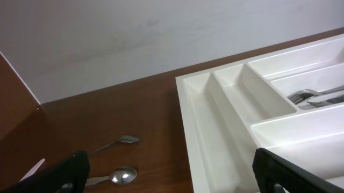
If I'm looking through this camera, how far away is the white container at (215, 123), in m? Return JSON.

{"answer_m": 0.353}

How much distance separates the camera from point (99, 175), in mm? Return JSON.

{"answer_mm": 306}

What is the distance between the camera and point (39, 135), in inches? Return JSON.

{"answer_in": 18.5}

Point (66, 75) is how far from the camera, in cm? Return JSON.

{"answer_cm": 59.6}

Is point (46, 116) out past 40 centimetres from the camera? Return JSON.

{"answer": true}

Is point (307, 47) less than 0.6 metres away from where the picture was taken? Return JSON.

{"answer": true}

